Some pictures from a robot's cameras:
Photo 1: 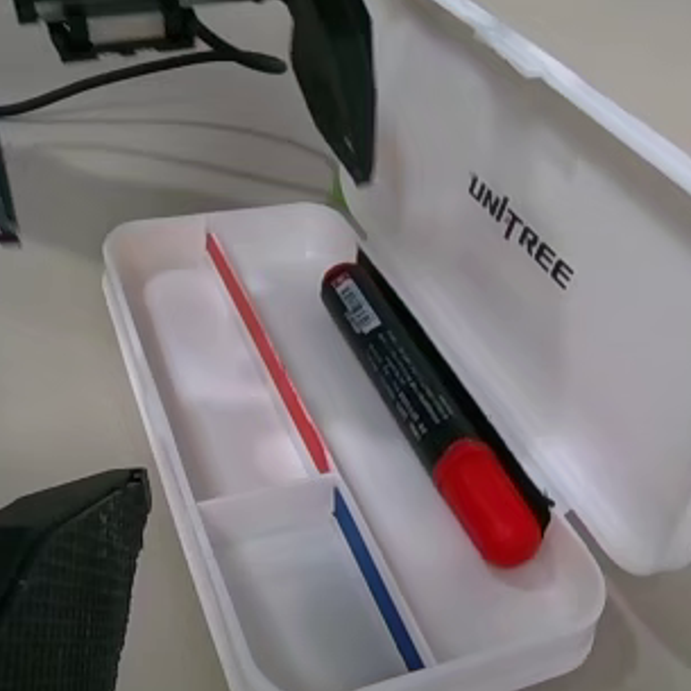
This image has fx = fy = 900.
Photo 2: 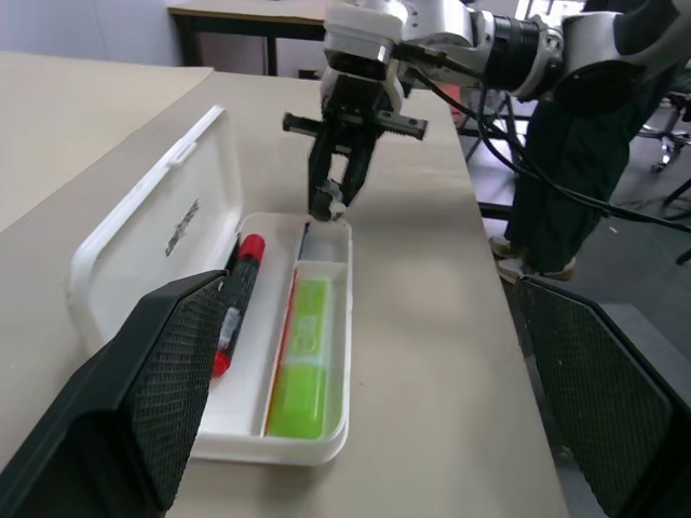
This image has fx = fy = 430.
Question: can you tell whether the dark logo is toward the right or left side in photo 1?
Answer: right

